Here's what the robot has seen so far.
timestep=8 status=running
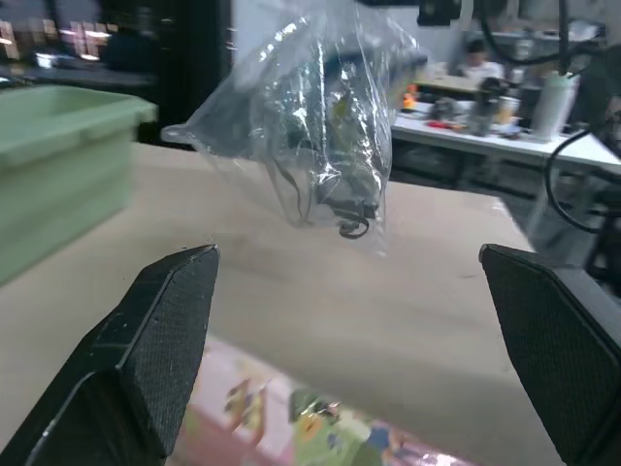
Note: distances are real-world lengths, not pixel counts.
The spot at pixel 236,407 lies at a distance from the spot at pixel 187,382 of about 14 cm.
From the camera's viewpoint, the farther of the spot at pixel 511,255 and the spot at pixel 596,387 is the spot at pixel 511,255.
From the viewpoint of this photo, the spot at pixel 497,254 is 10 cm away.
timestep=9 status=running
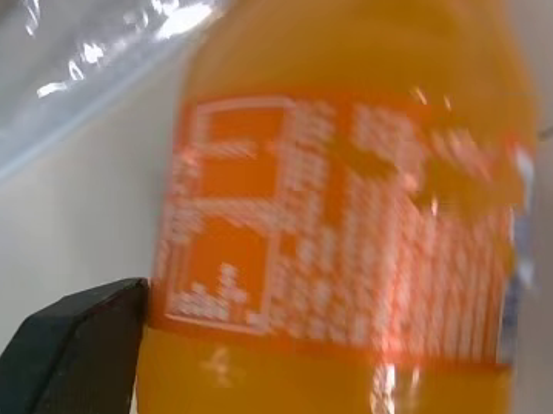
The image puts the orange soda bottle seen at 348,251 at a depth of 8 cm.
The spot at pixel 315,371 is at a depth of 7 cm.
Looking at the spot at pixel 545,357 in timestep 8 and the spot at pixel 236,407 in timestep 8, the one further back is the spot at pixel 236,407 in timestep 8.
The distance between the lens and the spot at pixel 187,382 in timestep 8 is 8 cm.
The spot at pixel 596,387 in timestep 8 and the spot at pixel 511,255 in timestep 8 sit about 3 cm from each other.
